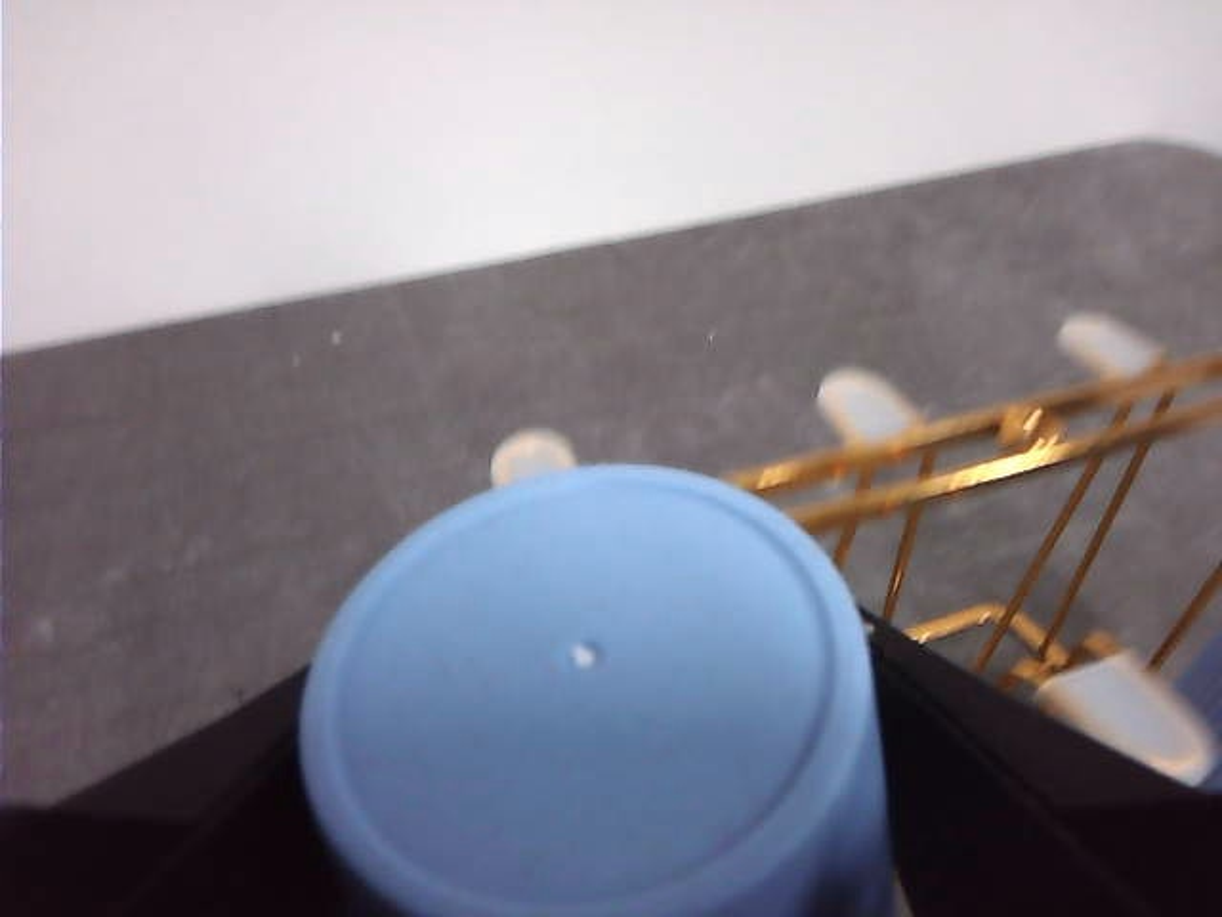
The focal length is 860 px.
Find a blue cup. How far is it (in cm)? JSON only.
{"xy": [592, 698], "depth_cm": 8.4}
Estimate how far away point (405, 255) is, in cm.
56.1
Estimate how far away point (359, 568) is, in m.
0.39
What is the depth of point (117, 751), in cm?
31.6
